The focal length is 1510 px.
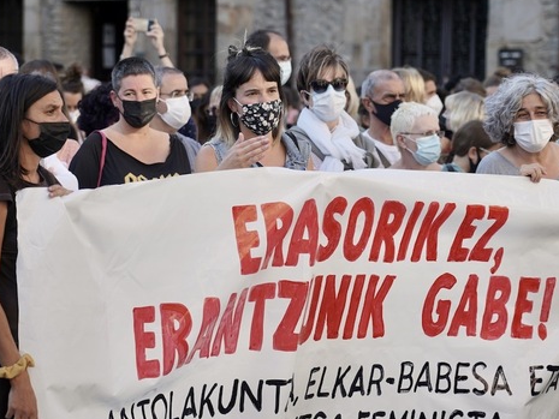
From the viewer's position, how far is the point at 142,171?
636 centimetres

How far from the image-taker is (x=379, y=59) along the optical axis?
63.2 ft

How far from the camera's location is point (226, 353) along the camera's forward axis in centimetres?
528

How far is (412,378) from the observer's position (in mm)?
5597

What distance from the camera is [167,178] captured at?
5243mm

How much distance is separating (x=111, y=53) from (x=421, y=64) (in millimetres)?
5347

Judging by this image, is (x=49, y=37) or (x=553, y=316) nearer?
(x=553, y=316)

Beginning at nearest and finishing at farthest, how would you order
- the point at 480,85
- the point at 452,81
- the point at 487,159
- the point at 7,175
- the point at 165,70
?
the point at 7,175 < the point at 487,159 < the point at 165,70 < the point at 480,85 < the point at 452,81

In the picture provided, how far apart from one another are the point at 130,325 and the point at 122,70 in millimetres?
2023

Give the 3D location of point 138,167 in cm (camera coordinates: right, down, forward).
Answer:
(-59, -18, 638)

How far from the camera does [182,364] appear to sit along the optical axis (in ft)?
17.0

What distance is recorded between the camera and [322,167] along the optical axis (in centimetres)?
694

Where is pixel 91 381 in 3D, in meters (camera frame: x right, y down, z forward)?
(-0.62, 0.57, 5.00)

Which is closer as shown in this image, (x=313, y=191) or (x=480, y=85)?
(x=313, y=191)

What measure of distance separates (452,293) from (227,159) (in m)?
0.99

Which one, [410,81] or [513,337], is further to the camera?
[410,81]

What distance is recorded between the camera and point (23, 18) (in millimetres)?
22720

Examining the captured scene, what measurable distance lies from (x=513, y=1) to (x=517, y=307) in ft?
41.7

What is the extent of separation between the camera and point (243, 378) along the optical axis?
5.28 metres

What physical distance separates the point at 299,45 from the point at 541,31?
3.51m

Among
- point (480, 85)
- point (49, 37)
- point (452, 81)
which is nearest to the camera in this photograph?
point (480, 85)

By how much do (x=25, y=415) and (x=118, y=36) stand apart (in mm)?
18162

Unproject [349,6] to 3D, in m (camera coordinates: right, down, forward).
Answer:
(0.90, -2.62, 19.45)
